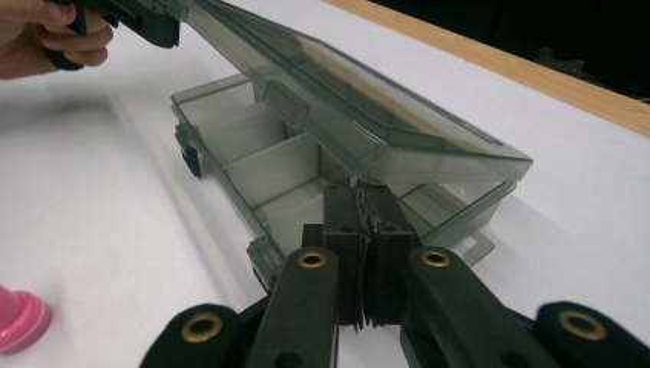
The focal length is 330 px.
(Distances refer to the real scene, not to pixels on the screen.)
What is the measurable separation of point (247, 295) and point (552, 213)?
0.629 feet

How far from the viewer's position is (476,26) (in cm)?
134.0

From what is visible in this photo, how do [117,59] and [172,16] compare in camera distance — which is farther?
[117,59]

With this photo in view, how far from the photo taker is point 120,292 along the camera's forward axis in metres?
0.177

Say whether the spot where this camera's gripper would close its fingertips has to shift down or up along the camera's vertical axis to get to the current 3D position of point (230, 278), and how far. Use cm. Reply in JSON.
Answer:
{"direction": "down", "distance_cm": 4.5}

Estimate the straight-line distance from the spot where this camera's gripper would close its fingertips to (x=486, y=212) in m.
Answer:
0.103

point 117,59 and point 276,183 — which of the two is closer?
point 276,183

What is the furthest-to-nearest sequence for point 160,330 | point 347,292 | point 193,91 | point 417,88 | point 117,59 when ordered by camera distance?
1. point 117,59
2. point 417,88
3. point 193,91
4. point 160,330
5. point 347,292

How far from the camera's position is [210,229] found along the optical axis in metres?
0.206

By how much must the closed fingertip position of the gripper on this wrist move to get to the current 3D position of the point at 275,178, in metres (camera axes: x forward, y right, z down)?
(0.098, -0.040, -0.010)

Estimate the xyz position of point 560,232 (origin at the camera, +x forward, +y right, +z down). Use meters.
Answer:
(0.199, 0.142, 0.029)

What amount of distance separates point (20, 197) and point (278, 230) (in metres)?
0.205

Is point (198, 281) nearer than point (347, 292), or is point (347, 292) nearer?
point (347, 292)

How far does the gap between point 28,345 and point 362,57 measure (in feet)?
1.173

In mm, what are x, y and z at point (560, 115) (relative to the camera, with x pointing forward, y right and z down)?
(282, 201, -58)

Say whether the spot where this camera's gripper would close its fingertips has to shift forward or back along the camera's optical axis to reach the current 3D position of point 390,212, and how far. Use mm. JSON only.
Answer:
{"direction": "back", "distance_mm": 28}

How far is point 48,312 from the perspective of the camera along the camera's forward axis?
0.166 m

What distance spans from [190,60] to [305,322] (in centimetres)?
39.6

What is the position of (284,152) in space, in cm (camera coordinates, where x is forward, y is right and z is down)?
(20.3, -2.4, -1.9)

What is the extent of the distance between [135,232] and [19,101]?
23.5 cm

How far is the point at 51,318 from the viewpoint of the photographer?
0.167m

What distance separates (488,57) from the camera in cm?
41.1

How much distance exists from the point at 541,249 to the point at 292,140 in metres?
0.158

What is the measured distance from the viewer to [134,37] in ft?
1.410

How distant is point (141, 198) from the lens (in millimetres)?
226

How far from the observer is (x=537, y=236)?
19.7cm

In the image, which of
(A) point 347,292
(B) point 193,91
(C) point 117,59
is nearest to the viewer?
(A) point 347,292
